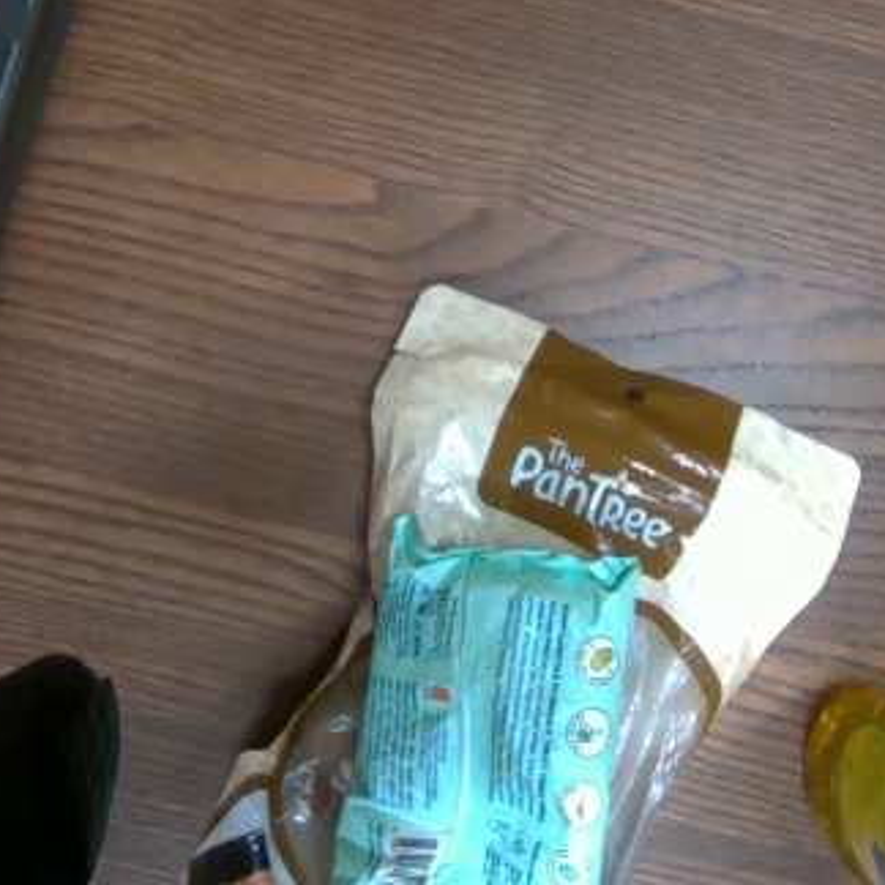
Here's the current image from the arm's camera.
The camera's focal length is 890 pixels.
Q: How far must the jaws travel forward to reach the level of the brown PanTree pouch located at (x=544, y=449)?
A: 16.5 cm.
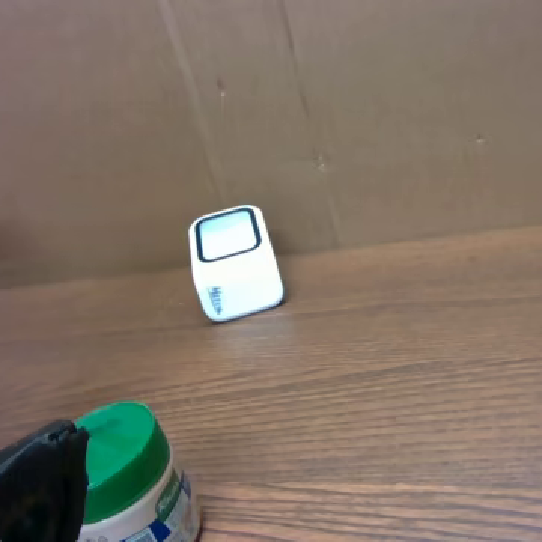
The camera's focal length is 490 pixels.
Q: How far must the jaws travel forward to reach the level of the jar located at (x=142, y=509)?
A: 10.7 cm.
